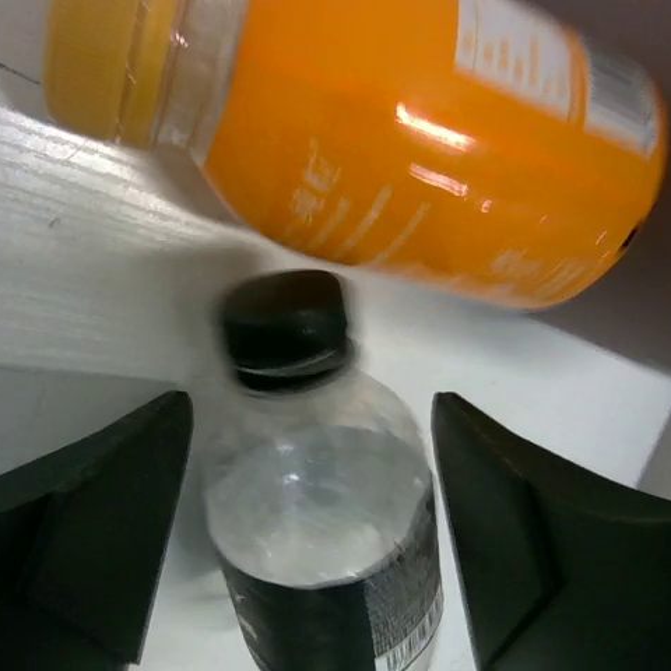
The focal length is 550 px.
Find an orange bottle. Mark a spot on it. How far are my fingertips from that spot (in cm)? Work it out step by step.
Where the fingertips would meet: pixel (309, 403), depth ~ 14.9 cm
Orange bottle: pixel (397, 126), depth ~ 8.2 cm
Forward = object depth - fingertip depth = 8.2 - 14.9 = -6.7 cm
Right of the fingertips ~ 1.6 cm
Down from the fingertips ~ -4.9 cm
Straight-line distance = sqrt(forward**2 + right**2 + down**2) = sqrt((-6.7)**2 + 1.6**2 + (-4.9)**2) = 8.5 cm
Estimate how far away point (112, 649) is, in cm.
10.1
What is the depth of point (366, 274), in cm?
16.2
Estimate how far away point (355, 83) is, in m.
0.079
